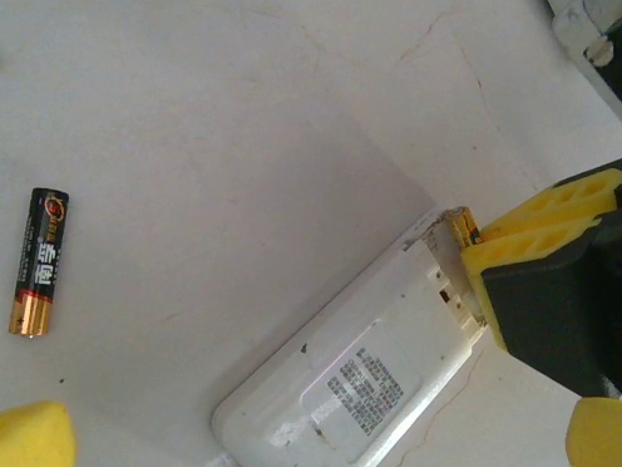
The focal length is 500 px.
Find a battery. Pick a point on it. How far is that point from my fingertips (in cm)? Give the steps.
Where the fingertips would meet: pixel (320, 425), depth ≈ 9.4 cm
Battery: pixel (30, 316), depth ≈ 14.0 cm
Ahead = object depth − fingertip depth = 14.0 − 9.4 = 4.6 cm
Right of the fingertips ≈ -8.2 cm
Down from the fingertips ≈ -1.3 cm
Distance = √(ahead² + right² + down²) = √(4.6² + (-8.2)² + (-1.3)²) = 9.5 cm
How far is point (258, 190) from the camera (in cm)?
17.9
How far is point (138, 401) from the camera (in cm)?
15.8
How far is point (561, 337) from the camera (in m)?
0.146
